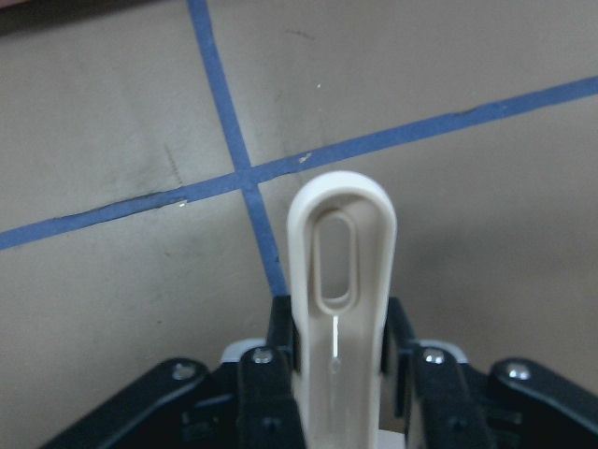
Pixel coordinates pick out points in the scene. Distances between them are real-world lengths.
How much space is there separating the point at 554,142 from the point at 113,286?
0.855ft

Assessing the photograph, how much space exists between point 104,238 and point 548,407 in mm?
234

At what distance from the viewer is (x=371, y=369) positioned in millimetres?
152

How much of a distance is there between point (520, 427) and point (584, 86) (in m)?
0.204

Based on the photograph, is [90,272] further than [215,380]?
Yes

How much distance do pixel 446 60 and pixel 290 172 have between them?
0.105 m

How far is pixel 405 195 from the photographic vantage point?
239mm

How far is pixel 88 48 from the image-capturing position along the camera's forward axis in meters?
0.248

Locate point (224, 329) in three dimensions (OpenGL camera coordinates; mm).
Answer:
(-45, -61, -249)

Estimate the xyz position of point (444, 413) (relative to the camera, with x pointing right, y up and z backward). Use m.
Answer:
(0.028, -0.037, -0.084)

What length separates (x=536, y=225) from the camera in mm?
235

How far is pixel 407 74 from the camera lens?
23.7cm

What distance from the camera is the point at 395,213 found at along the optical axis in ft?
0.785

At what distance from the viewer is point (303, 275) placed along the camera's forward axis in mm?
137

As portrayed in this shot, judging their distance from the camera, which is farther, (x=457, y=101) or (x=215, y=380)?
(x=457, y=101)

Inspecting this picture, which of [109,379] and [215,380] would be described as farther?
[109,379]

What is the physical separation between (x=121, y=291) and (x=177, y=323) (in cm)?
3.8

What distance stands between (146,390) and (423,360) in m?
0.065

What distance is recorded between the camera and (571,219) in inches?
9.22

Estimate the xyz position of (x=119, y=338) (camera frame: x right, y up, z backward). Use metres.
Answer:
(-0.108, -0.067, -0.253)

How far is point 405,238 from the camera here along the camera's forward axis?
0.786 feet
